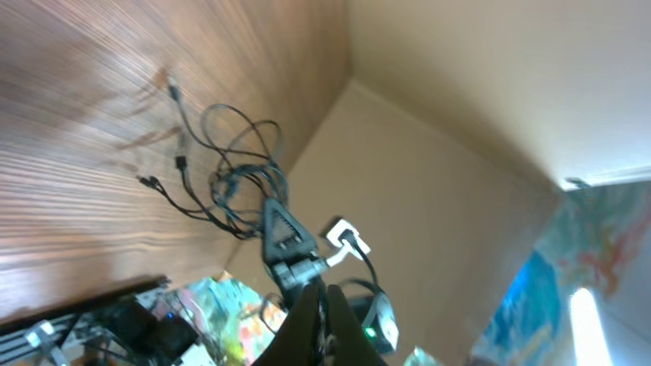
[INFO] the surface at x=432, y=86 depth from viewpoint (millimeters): 878
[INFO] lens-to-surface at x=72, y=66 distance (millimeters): 298
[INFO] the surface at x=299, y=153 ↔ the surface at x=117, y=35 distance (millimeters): 772
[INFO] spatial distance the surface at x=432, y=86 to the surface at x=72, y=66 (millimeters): 791
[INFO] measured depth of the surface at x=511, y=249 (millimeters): 1006
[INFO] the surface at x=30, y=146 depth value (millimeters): 305
